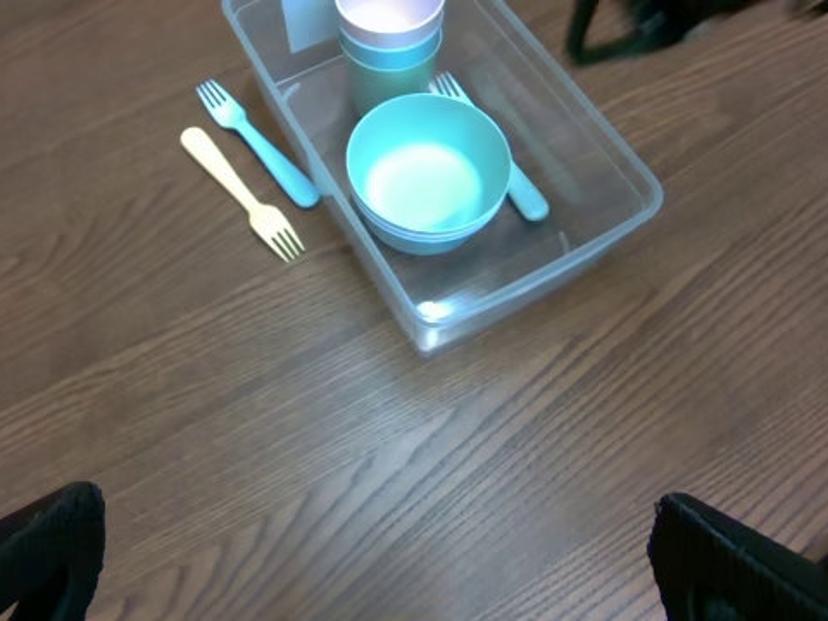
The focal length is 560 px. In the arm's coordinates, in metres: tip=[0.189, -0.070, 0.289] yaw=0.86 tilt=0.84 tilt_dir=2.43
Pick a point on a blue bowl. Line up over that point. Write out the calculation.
Blue bowl: pixel (406, 57)
Spot straight below the gripper: (378, 529)
Offset right in the image ≈ 0.019 m
Offset up in the image ≈ 0.312 m
Image right, in the arm's axes = (cos(yaw), sin(yaw)) = (cos(0.86), sin(0.86)) = (0.652, 0.758)
Image up, in the arm's axes = (-sin(yaw), cos(yaw)) = (-0.758, 0.652)
Move = offset right × image right + offset up × image up = 0.019 × (0.652, 0.758) + 0.312 × (-0.758, 0.652) = (-0.224, 0.218) m
Target = tip + move = (0.189, -0.070) + (-0.224, 0.218) = (-0.035, 0.148) m
Length of the move = √((-0.224)² + 0.218²) = 0.313 m
Lined up before the move (within 0.02 m)? 0.313 ≥ 0.02, so no
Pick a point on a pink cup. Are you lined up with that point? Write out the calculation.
Pink cup: pixel (390, 25)
Spot straight below the gripper: (378, 529)
Offset right in the image ≈ 0.007 m
Offset up in the image ≈ 0.316 m
Image right, in the arm's axes = (cos(yaw), sin(yaw)) = (cos(0.86), sin(0.86)) = (0.652, 0.758)
Image up, in the arm's axes = (-sin(yaw), cos(yaw)) = (-0.758, 0.652)
Move = offset right × image right + offset up × image up = 0.007 × (0.652, 0.758) + 0.316 × (-0.758, 0.652) = (-0.235, 0.211) m
Target = tip + move = (0.189, -0.070) + (-0.235, 0.211) = (-0.046, 0.141) m
Length of the move = √((-0.235)² + 0.211²) = 0.316 m
Lined up (within 0.02 m)? 0.316 ≥ 0.02, so no
